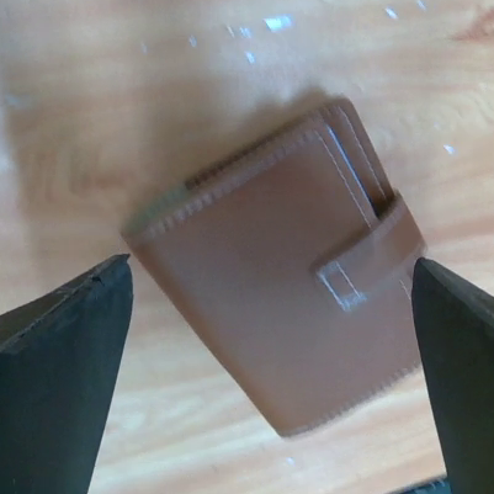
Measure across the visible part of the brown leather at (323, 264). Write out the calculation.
Real span ≈ 7.9 cm
Edge pixels: (197, 333), (411, 216)
Apparent span = sqrt((411 - 197)^2 + (333 - 216)^2) = 244 px
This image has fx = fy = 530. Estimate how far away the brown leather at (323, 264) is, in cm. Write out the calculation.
Distance = focal length * real span / apparent span = 530 * 7.9 / 244 = 17.2 cm
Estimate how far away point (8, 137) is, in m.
0.15
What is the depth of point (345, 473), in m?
0.23
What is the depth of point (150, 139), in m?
0.16
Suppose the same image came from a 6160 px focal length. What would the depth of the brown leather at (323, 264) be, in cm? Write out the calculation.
Distance = focal length * real span / apparent span = 6160 * 7.9 / 244 = 199.4 cm
